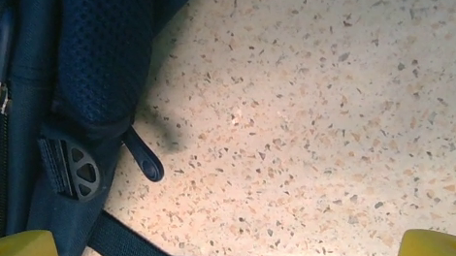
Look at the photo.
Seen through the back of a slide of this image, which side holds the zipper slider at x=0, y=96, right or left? right
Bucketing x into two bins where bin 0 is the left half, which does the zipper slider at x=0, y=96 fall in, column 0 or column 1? column 0
